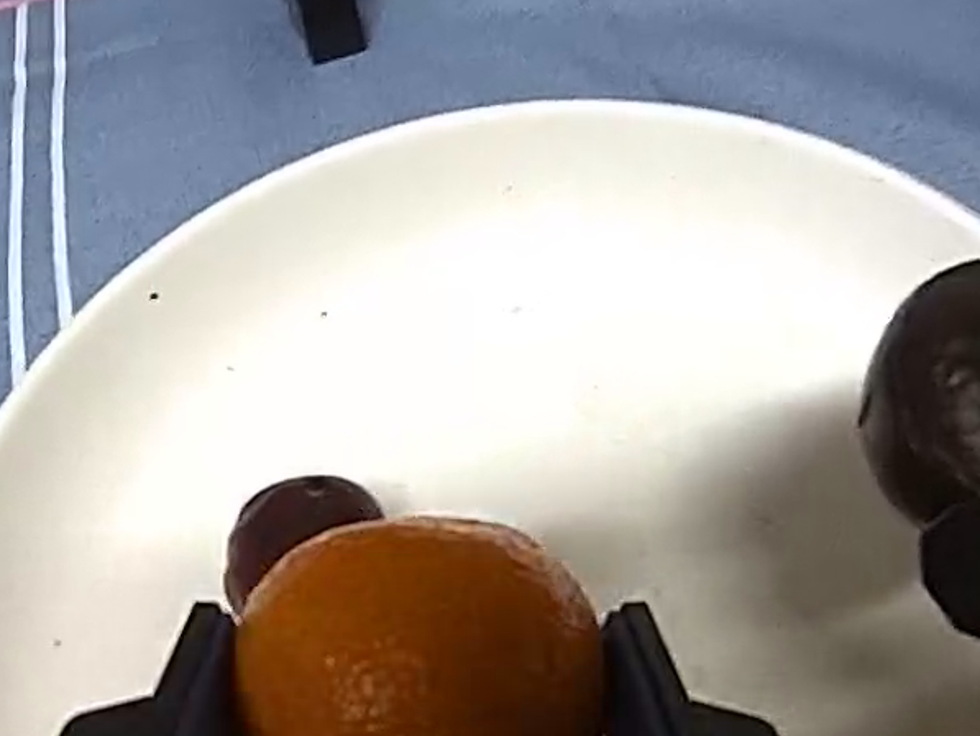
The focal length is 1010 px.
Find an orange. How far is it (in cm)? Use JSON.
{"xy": [419, 677], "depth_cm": 10.0}
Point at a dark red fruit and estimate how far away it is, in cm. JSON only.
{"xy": [301, 506], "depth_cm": 17.5}
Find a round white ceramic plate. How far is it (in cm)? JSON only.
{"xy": [601, 329], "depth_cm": 20.9}
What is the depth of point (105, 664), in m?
0.179
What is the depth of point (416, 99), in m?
0.265
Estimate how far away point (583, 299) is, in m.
0.211
